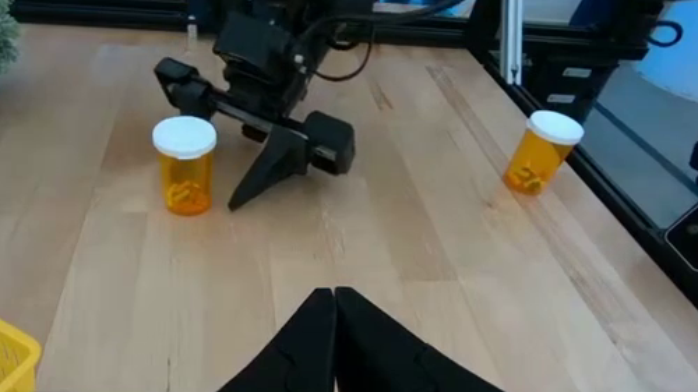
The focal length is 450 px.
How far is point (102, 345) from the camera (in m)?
0.272
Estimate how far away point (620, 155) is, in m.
2.204
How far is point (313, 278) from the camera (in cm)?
32.7
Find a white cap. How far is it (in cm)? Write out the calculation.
Pixel: (184, 134)
Edge pixels: (152, 138), (215, 138)
Span in the image = 215 - 152 = 63 px
Physical span ~ 4.4 cm
Distance = focal length * physical span / span in the image = 450 * 4.4 / 63 = 31.4 cm
